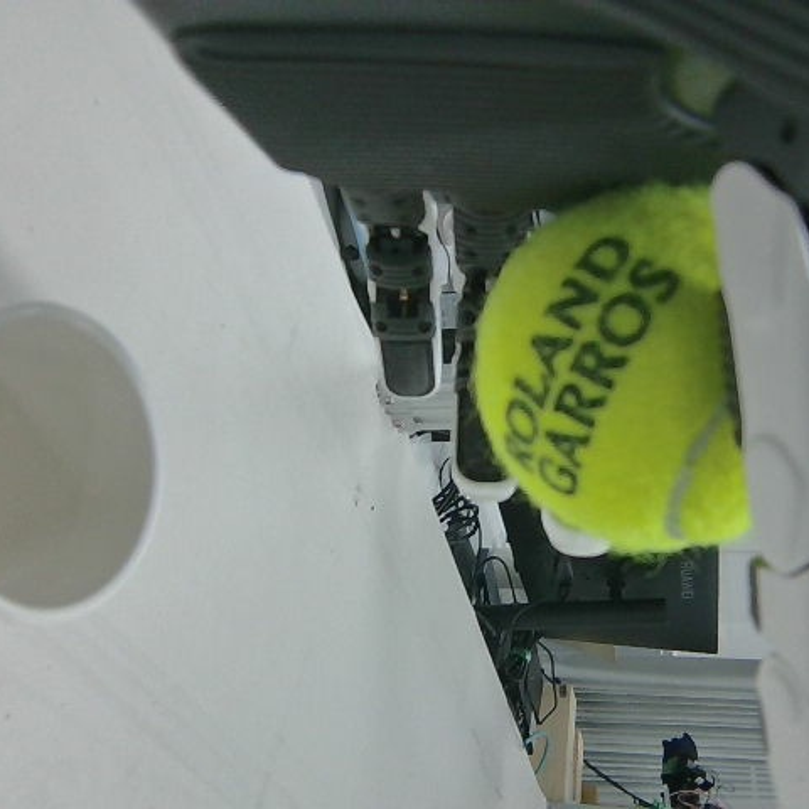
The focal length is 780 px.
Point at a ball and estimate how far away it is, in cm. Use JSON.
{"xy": [612, 371], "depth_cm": 10.0}
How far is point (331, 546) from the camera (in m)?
0.628
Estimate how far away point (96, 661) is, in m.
0.370
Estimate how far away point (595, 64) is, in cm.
7.5
